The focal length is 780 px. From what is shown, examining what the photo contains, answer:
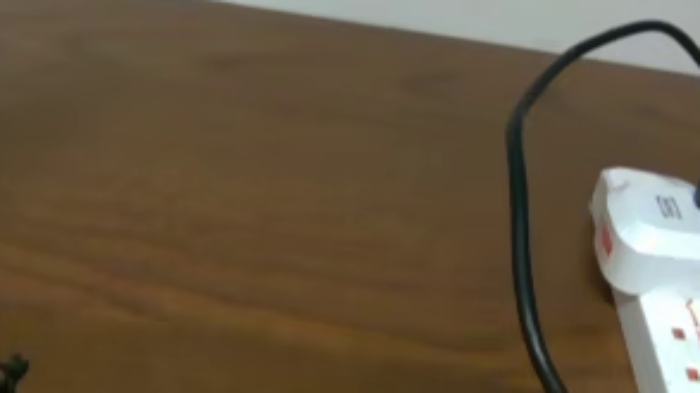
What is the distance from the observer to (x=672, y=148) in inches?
19.98

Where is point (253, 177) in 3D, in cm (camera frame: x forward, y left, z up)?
(43.0, 5.2, 1.1)

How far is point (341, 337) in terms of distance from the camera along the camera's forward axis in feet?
1.114

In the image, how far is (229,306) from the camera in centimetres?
34.8

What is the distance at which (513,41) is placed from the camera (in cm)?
61.4

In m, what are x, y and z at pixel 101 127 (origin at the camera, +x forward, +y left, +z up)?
(0.455, 0.145, 0.041)

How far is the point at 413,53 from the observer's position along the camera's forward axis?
0.586 metres

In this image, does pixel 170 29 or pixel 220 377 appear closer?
pixel 220 377

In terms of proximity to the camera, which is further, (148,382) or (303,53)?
(303,53)

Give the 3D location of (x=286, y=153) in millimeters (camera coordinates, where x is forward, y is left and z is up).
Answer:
(454, 36, 26)

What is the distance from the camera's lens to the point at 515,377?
13.05 inches

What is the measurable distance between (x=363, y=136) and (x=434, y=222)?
0.090 m

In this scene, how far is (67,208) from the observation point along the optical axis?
0.392 metres

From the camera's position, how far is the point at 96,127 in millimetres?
455

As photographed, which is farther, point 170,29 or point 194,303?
point 170,29

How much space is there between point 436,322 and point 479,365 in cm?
2.9

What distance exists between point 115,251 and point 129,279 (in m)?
0.021

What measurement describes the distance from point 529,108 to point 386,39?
136 millimetres

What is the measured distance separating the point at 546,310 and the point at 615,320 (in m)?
0.033

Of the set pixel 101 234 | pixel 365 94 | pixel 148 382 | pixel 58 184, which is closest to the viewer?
pixel 148 382

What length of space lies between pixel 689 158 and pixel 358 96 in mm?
223

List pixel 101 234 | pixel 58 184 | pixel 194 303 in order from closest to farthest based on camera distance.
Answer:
pixel 194 303 < pixel 101 234 < pixel 58 184

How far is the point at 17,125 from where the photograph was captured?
44.8 centimetres
